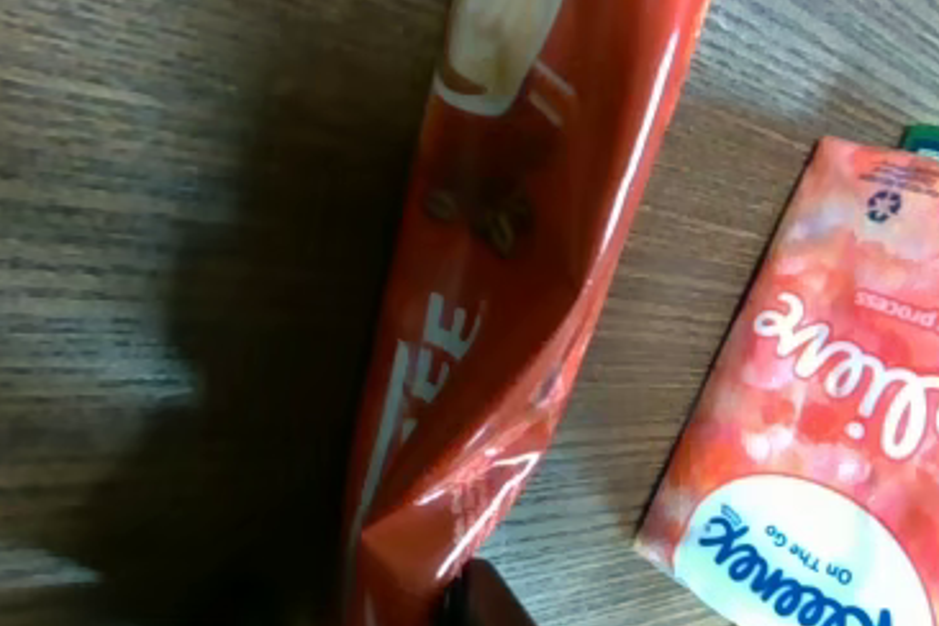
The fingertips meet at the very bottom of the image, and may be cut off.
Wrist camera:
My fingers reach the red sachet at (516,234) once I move 1.4 cm to the right, 4.6 cm up and 0.2 cm back.
